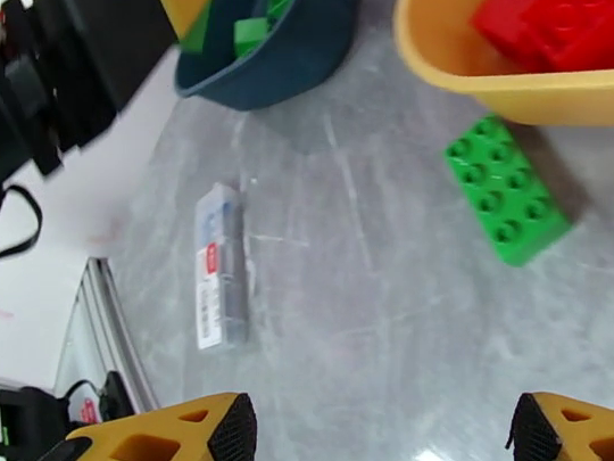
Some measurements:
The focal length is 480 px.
Judging by depth from the camera, is the loose green brick at (x=507, y=189) closer or farther than the small white-and-red tag?
closer
I'm curious, is the loose green brick at (x=507, y=189) narrower than 6 cm? (yes/no)
Yes.
To reach the small white-and-red tag, does the loose green brick at (x=507, y=189) need to go left or right, judging by the image?
left
If the robot picked up the small white-and-red tag and carried it over to the loose green brick at (x=507, y=189), would it move up or down in the image?
up
